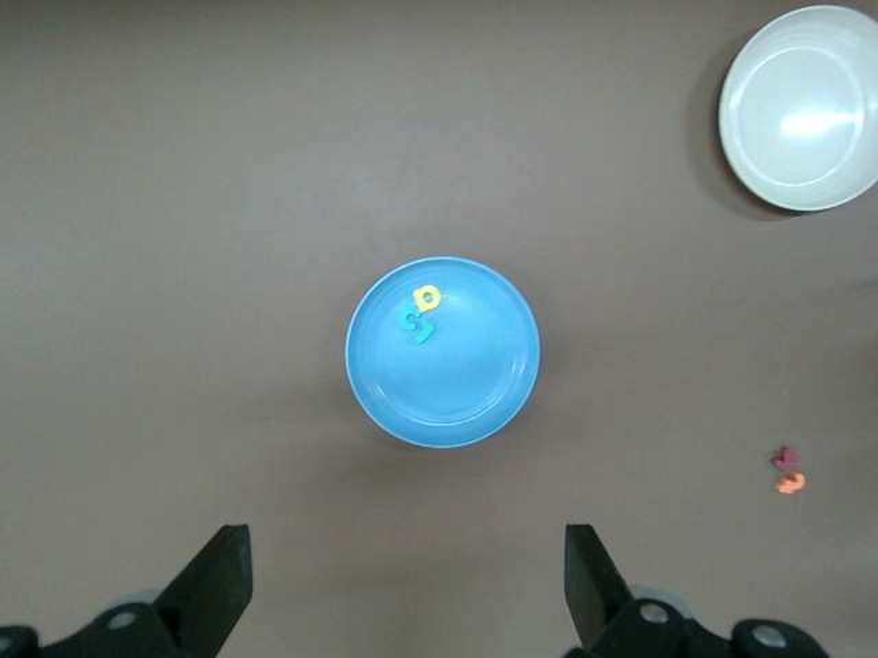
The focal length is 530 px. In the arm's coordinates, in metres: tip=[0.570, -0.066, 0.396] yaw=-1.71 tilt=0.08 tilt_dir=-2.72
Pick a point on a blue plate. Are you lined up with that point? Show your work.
Blue plate: pixel (443, 336)
Spot straight below the gripper: (417, 335)
Offset right in the picture ≈ 0.028 m
Offset up in the picture ≈ -0.003 m
Picture right, in the arm's axes = (cos(yaw), sin(yaw)) = (cos(-1.71), sin(-1.71)) = (-0.139, -0.990)
Picture up, in the arm's axes = (-sin(yaw), cos(yaw)) = (0.990, -0.139)
Move = offset right * picture right + offset up * picture up = 0.028 * (-0.139, -0.990) + (-0.003) * (0.990, -0.139) = (-0.007, -0.027) m
Goal = tip + move = (0.570, -0.066) + (-0.007, -0.027) = (0.563, -0.093) m
Distance to move = sqrt((-0.007)^2 + (-0.027)^2) = 0.028 m
Lined up (within 0.02 m)? 0.028 >= 0.02, so no
